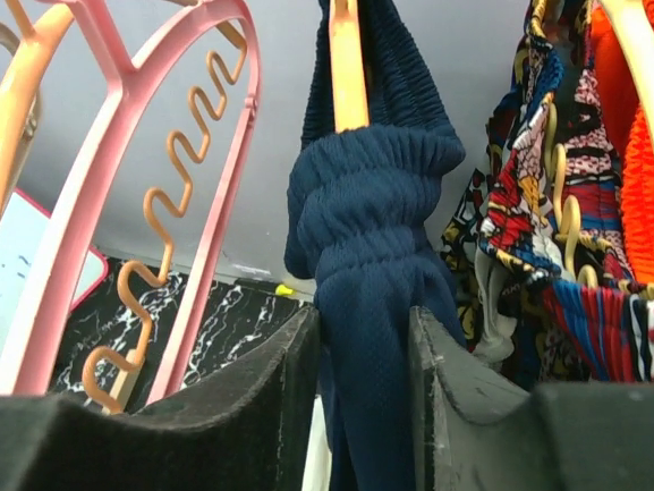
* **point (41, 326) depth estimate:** 16.4 centimetres
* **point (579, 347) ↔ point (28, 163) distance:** 85.0 centimetres
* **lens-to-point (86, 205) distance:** 18.8 centimetres
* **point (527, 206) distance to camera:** 23.4 centimetres
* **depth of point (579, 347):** 14.8 centimetres
